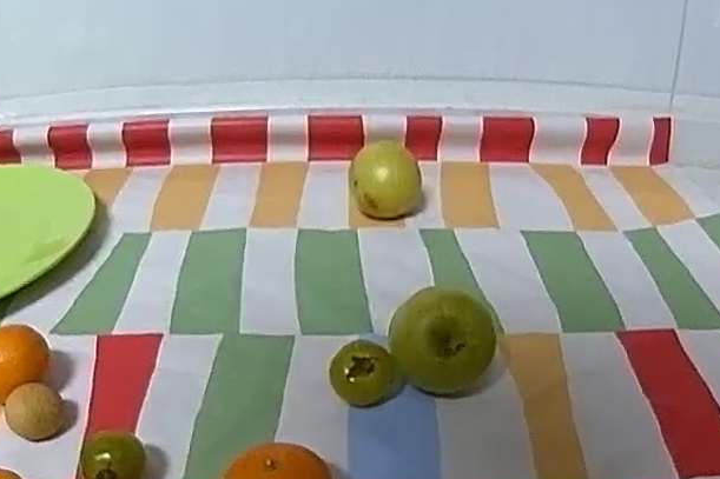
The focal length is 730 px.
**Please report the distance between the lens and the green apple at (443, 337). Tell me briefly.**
It's roughly 32.1 centimeters from the lens.

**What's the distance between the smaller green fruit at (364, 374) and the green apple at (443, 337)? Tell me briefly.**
About 3.9 centimeters.

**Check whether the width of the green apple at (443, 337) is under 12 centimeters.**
yes

